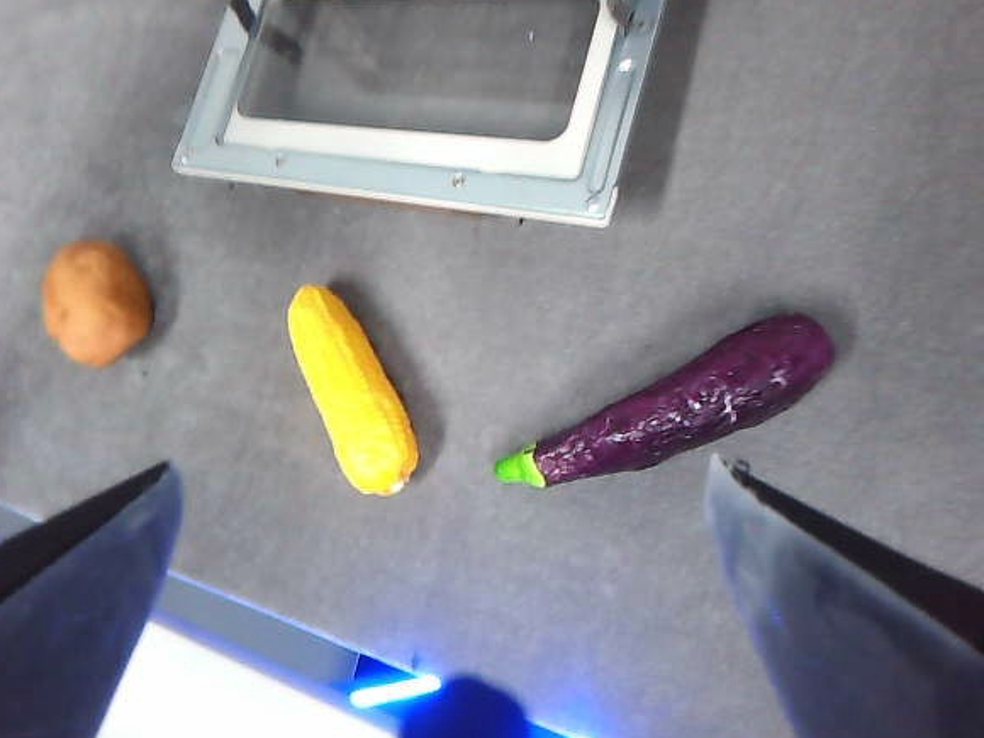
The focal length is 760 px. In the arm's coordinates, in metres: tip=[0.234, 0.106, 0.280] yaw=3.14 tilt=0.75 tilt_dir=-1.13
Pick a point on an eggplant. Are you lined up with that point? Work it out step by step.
Eggplant: pixel (687, 401)
Spot straight below the gripper: (654, 540)
Offset right in the image ≈ 0.024 m
Offset up in the image ≈ 0.061 m
Image right, in the arm's axes = (cos(yaw), sin(yaw)) = (cos(3.14), sin(3.14)) = (-1.000, 0.002)
Image up, in the arm's axes = (-sin(yaw), cos(yaw)) = (-0.002, -1.000)
Move = offset right × image right + offset up × image up = 0.024 × (-1.000, 0.002) + 0.061 × (-0.002, -1.000) = (-0.024, -0.061) m
New position = tip + move = (0.234, 0.106) + (-0.024, -0.061) = (0.210, 0.045) m
Length of the move = √((-0.024)² + (-0.061)²) = 0.066 m
Lined up (within 0.02 m)? 0.066 ≥ 0.02, so no
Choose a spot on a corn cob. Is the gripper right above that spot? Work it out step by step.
Corn cob: pixel (352, 389)
Spot straight below the gripper: (654, 540)
Offset right in the image ≈ -0.151 m
Offset up in the image ≈ 0.078 m
Image right, in the arm's axes = (cos(yaw), sin(yaw)) = (cos(3.14), sin(3.14)) = (-1.000, 0.002)
Image up, in the arm's axes = (-sin(yaw), cos(yaw)) = (-0.002, -1.000)
Move = offset right × image right + offset up × image up = -0.151 × (-1.000, 0.002) + 0.078 × (-0.002, -1.000) = (0.151, -0.078) m
New position = tip + move = (0.234, 0.106) + (0.151, -0.078) = (0.385, 0.028) m
Length of the move = √(0.151² + (-0.078)²) = 0.170 m
Lined up (within 0.02 m)? 0.170 ≥ 0.02, so no
